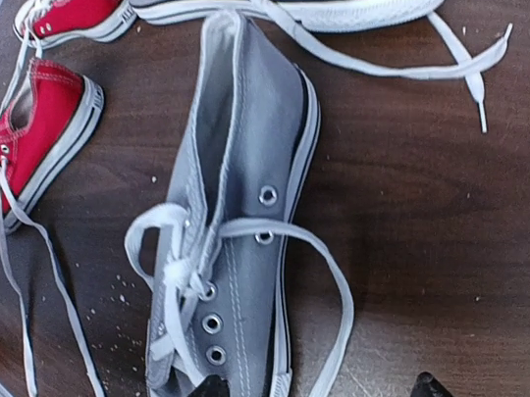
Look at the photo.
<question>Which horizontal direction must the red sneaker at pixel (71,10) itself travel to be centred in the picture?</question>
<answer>right</answer>
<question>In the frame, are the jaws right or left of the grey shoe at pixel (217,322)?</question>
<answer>right</answer>
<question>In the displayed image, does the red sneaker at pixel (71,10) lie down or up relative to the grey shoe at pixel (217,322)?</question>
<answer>up</answer>
